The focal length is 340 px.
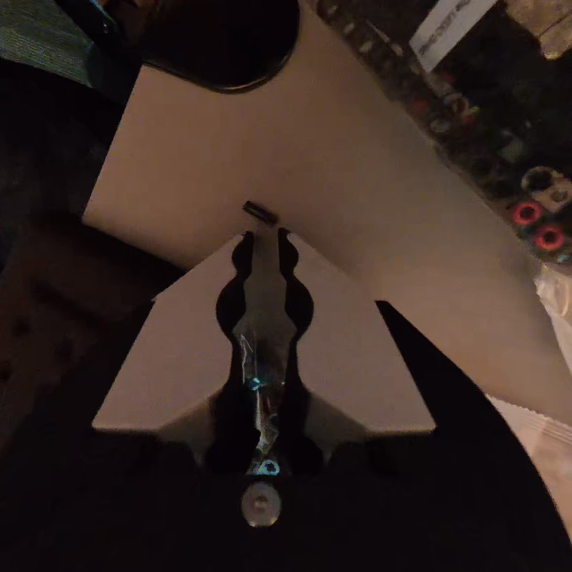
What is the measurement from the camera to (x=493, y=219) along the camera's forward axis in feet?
0.49

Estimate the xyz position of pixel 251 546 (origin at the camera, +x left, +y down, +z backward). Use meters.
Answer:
(0.005, 0.034, -0.047)

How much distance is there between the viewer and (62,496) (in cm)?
5.3

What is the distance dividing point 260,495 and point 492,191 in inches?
3.30

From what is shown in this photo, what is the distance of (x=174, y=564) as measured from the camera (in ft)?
0.15

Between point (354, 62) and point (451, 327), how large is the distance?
124 millimetres

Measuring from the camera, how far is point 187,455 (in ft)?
0.19

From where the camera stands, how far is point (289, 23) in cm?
14.4

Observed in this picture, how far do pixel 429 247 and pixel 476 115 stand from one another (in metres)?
0.08

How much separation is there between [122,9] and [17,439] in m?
0.23

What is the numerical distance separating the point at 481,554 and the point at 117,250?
151 millimetres

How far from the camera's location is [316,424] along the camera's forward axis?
0.07m

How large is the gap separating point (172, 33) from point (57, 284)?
0.412ft

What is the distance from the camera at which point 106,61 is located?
30.71 inches

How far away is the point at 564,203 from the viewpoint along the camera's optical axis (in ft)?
0.24

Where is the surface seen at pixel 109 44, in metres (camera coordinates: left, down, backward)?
(0.424, -0.579, -0.757)

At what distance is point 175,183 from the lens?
0.16 m

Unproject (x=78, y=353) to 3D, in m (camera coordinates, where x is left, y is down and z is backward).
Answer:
(0.090, 0.028, -0.144)
